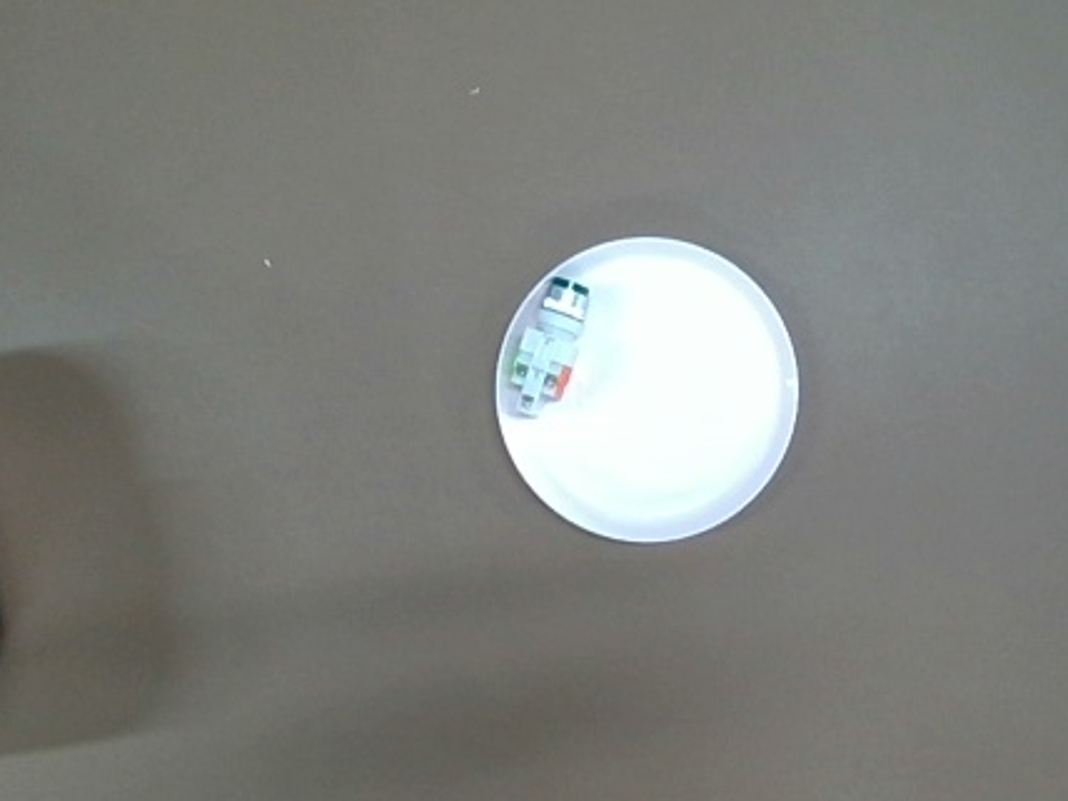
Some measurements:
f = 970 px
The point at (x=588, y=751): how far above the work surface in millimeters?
0
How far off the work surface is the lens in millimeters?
610
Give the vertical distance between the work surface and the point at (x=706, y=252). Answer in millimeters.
16
